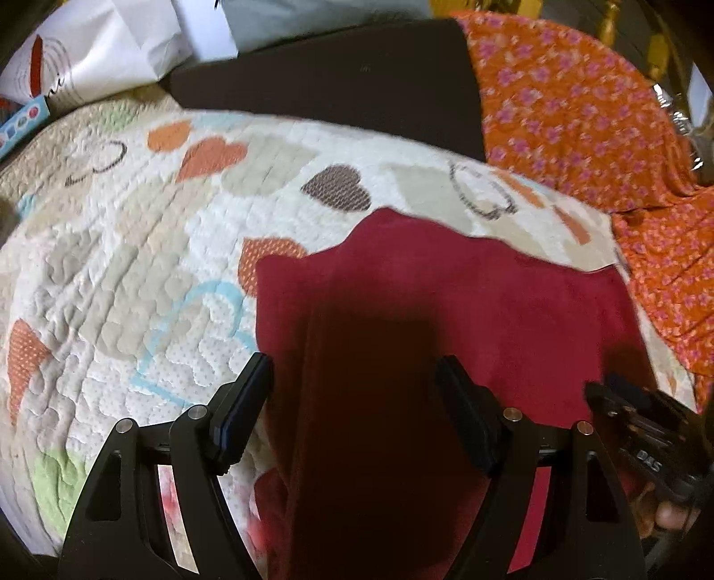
Q1. Quick one: depth of the spot at (x=296, y=199)? Answer in centimetres. No need to be exact. Write numbers in words.
A1. Twenty-five centimetres.

Q2. The spot at (x=338, y=173) vs the spot at (x=338, y=284), which is nearer the lens?
A2. The spot at (x=338, y=284).

Q3. Pick the nearer of the spot at (x=479, y=161) and the spot at (x=522, y=95).
A3. The spot at (x=522, y=95).

Q4. what is distance of the spot at (x=247, y=73) to the camera
Answer in centimetres. No need to be exact. Write numbers in words.
A4. Thirty-four centimetres.

